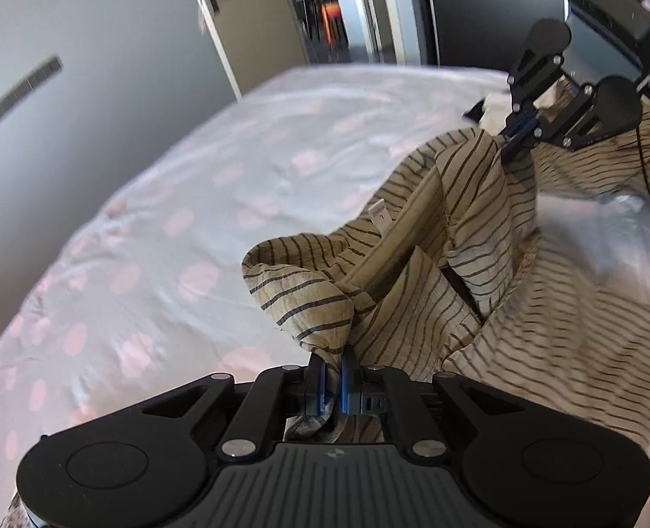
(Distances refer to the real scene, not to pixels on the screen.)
[INFO] the spot at column 315, row 9 ↔ the spot at column 239, row 115 distance: 2772 mm
[INFO] doorway in view: yes
[INFO] pixel of the bed sheet: column 181, row 229
[INFO] sensor-to-spot at column 106, row 141 distance: 1171 mm
